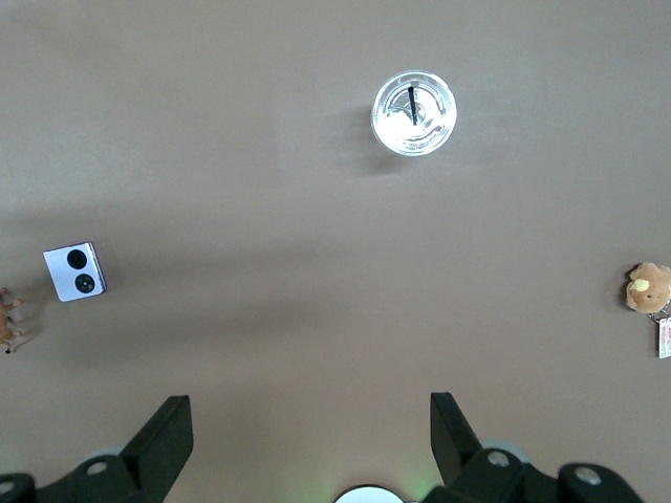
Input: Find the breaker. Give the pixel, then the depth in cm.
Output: not found
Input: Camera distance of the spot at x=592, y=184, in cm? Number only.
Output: 61.9
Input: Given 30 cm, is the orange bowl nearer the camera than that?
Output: not found
